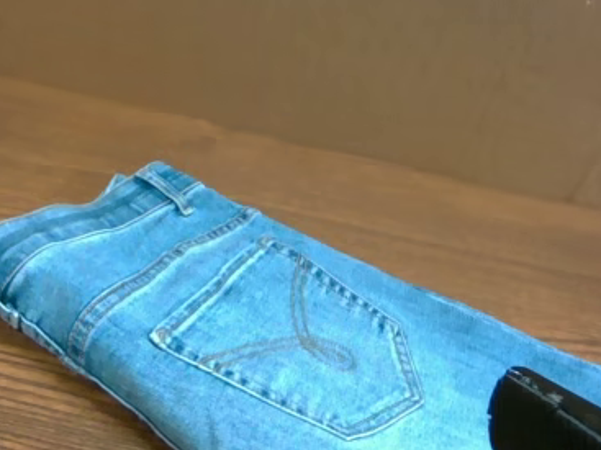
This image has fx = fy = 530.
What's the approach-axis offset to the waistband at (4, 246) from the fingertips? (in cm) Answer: 18.6 centimetres
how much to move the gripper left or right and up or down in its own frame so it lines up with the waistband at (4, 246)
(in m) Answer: left: 0.136 metres, down: 0.084 metres
